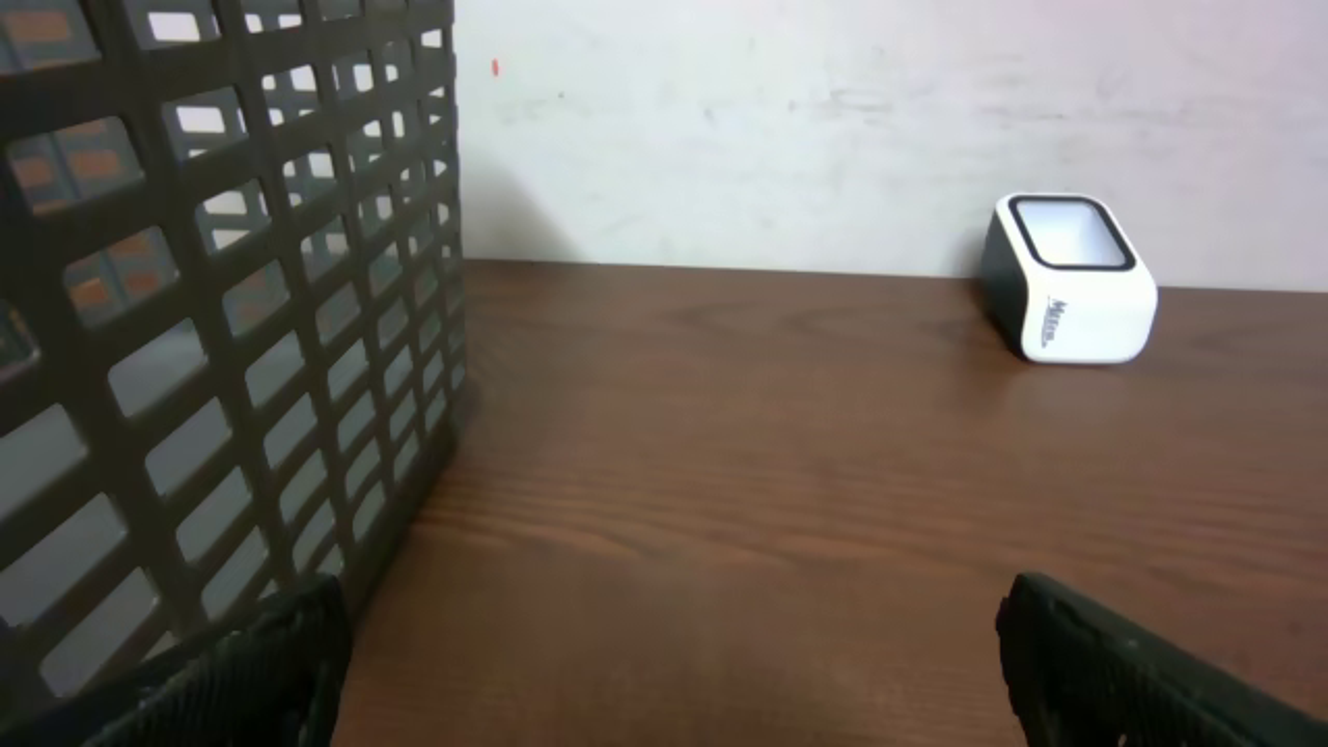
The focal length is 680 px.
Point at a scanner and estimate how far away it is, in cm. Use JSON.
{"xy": [1069, 306], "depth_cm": 46.0}
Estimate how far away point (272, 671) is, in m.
0.082
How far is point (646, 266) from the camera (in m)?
0.627
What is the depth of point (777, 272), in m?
0.618
